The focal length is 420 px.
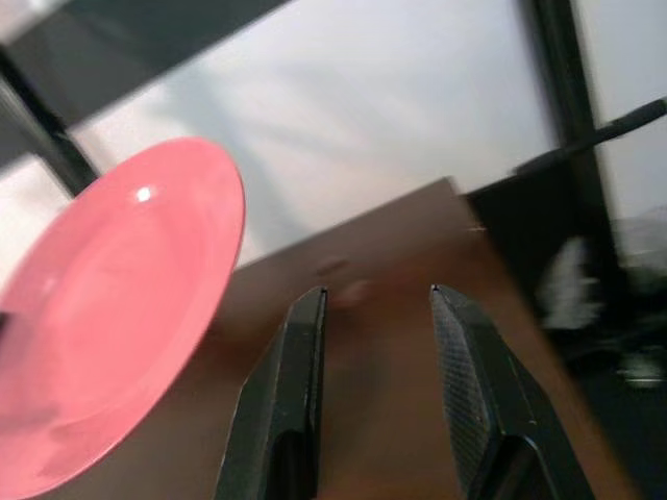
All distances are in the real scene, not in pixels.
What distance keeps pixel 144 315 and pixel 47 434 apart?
0.08m

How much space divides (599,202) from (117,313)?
0.79 m

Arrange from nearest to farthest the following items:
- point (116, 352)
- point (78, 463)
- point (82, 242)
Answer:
point (78, 463) < point (116, 352) < point (82, 242)

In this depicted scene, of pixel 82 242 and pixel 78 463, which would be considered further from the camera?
pixel 82 242

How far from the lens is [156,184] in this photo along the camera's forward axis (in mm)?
276

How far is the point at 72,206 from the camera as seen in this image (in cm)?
28.2

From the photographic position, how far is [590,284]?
839 mm

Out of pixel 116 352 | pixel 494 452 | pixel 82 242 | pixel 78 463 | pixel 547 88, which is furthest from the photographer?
pixel 547 88

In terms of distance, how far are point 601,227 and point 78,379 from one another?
0.83 m

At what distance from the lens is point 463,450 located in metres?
0.08

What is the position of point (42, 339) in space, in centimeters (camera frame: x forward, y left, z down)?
(25.7, 18.1, 5.8)

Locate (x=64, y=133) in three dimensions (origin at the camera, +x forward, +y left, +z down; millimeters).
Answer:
(919, 599, -248)

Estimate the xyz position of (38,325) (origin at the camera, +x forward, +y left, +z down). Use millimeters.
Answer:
(264, 189, 51)

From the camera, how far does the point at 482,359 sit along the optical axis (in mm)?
77

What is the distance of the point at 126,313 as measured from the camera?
23.7 centimetres

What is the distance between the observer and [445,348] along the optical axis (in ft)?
0.30

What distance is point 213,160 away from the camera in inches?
9.52

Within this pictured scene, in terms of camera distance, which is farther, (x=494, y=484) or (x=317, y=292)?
(x=317, y=292)

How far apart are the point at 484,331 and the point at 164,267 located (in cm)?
20.2

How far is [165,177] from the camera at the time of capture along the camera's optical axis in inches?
10.79

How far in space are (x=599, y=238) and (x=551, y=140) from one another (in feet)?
0.70

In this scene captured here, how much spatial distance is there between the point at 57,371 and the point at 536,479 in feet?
0.86

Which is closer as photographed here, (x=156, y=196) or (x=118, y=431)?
(x=118, y=431)
